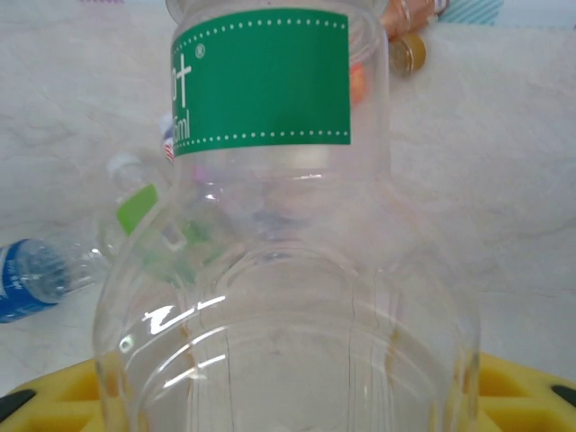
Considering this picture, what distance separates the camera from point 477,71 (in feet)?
1.297

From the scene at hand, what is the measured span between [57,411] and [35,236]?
37.8 centimetres

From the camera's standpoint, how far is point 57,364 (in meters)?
0.305

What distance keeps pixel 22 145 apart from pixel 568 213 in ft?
1.918

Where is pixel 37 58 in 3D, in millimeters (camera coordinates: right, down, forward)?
(-343, -222, 488)

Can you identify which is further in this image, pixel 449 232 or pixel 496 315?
pixel 449 232

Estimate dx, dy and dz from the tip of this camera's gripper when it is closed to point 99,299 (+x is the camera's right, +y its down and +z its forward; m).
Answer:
(-0.168, 0.039, 0.225)

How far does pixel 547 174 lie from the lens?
0.333 meters

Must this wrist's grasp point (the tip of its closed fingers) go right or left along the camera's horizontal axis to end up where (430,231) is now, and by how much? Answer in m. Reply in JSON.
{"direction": "right", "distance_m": 0.132}

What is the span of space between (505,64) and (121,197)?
0.449 metres

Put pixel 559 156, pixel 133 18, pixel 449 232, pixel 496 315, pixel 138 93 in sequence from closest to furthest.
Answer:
pixel 496 315
pixel 449 232
pixel 559 156
pixel 138 93
pixel 133 18

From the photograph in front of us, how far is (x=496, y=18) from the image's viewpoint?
1.399ft

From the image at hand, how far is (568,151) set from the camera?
0.341 m

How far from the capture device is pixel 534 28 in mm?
415

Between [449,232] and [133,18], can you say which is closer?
[449,232]

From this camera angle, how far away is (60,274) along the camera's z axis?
0.312 meters

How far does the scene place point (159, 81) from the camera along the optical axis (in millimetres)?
442

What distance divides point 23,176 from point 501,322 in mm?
503

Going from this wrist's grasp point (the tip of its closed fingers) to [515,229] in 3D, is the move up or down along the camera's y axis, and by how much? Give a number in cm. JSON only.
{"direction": "up", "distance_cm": 2.4}

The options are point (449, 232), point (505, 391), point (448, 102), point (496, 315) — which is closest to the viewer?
point (505, 391)

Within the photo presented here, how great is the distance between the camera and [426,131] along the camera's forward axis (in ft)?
1.207

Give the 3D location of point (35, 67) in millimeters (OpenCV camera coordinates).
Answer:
(-340, -204, 479)

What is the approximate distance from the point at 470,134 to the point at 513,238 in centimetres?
11.7

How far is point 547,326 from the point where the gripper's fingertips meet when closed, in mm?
282

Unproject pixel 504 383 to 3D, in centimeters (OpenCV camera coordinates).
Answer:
(4.0, 3.0, 6.3)

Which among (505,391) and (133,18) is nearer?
(505,391)

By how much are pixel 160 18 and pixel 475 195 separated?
18.55 inches
